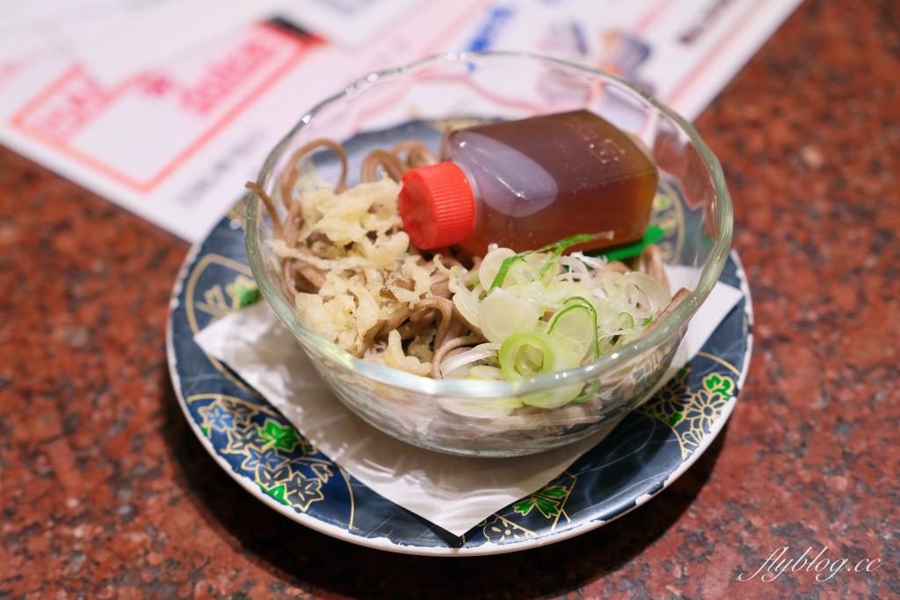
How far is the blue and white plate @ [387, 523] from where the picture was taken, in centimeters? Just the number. 22.2
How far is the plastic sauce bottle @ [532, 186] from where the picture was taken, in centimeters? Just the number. 23.6
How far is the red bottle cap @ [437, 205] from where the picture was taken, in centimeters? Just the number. 23.4
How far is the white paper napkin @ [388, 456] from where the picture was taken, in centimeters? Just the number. 23.7
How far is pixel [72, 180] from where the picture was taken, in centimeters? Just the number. 34.5
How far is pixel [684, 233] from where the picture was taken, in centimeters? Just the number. 26.9
